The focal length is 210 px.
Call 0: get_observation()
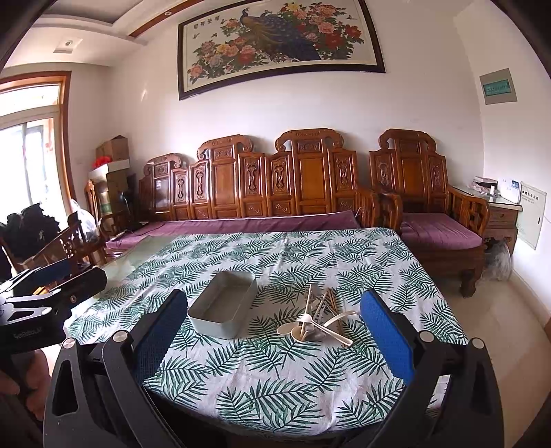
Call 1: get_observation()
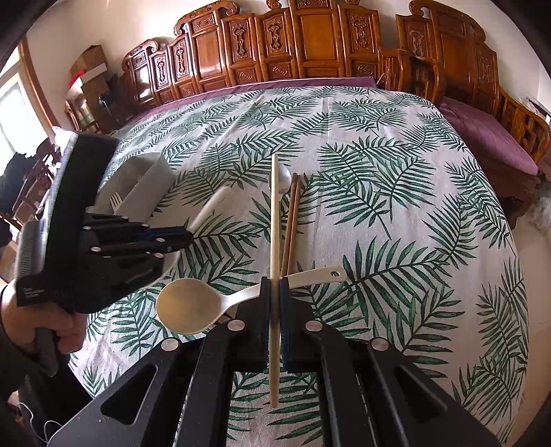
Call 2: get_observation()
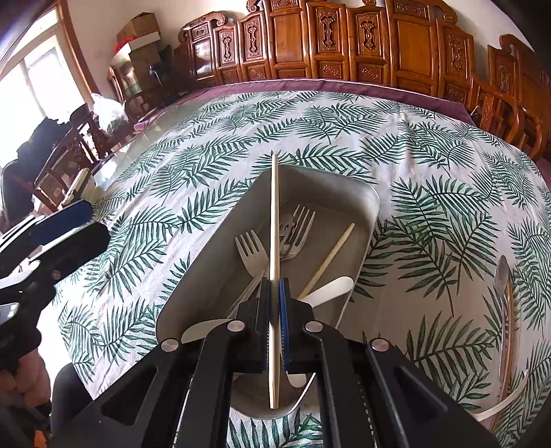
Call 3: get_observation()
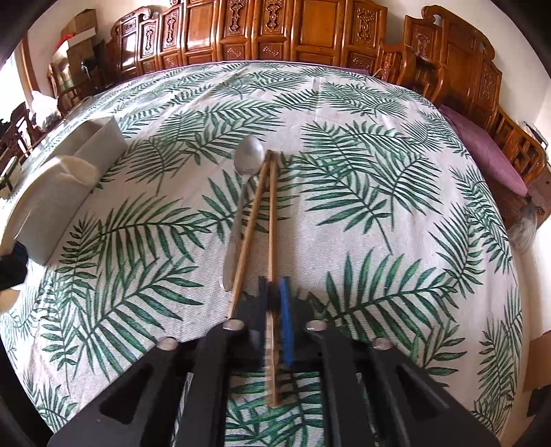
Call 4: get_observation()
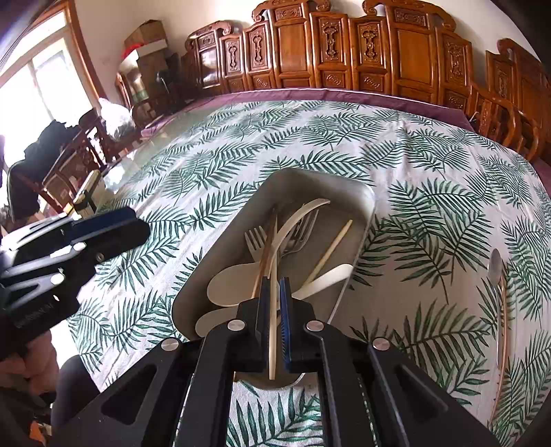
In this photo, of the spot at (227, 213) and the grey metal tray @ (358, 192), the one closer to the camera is the grey metal tray @ (358, 192).
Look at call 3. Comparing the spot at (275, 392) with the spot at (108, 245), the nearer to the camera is the spot at (275, 392).
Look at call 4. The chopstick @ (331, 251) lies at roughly 8.5 inches from the camera.
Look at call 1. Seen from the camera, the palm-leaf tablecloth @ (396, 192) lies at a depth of 8.9 inches.
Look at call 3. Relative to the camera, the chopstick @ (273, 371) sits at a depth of 3.9 inches.
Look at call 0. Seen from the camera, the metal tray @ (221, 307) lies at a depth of 21.0 inches.
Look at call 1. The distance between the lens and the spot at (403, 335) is 5.4 inches.
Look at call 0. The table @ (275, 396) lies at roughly 11.2 inches from the camera.
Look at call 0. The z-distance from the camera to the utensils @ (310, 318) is 17.1 inches.
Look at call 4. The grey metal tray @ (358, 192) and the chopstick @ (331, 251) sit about 2.7 inches from each other.
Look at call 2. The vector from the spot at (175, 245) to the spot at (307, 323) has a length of 8.8 inches.
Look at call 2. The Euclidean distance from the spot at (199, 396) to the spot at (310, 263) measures 6.6 inches.
